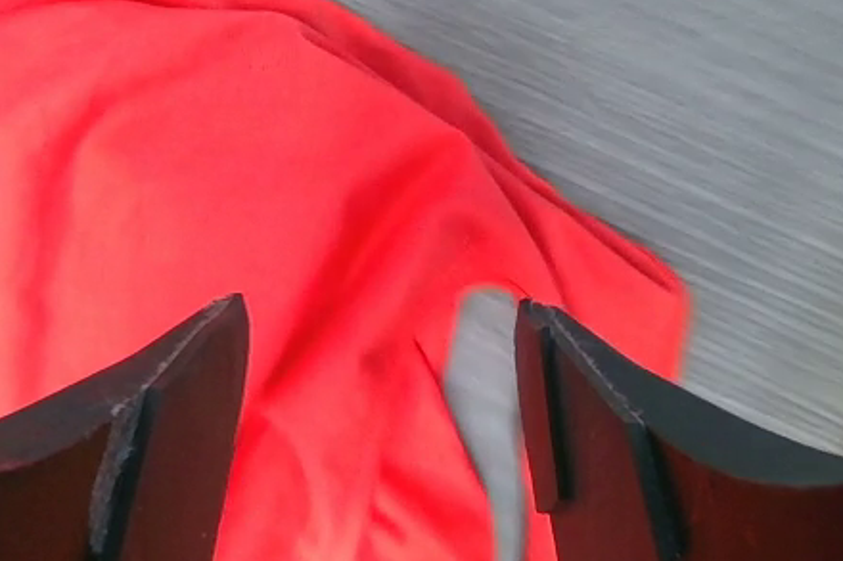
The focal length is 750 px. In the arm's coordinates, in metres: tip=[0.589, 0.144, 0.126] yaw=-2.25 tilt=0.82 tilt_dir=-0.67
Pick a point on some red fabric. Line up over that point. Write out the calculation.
Red fabric: pixel (73, 125)
Spot straight below the gripper: (390, 273)
Offset right in the picture ≈ -0.097 m
Offset up in the picture ≈ 0.045 m
Picture right, in the arm's axes = (cos(yaw), sin(yaw)) = (cos(-2.25), sin(-2.25)) = (-0.628, -0.778)
Picture up, in the arm's axes = (-sin(yaw), cos(yaw)) = (0.778, -0.628)
Move = offset right × picture right + offset up × picture up = -0.097 × (-0.628, -0.778) + 0.045 × (0.778, -0.628) = (0.096, 0.047) m
Goal = tip + move = (0.589, 0.144) + (0.096, 0.047) = (0.685, 0.191) m
Length of the move = √(0.096² + 0.047²) = 0.107 m
Already lined up (within 0.02 m)? 0.107 ≥ 0.02, so no
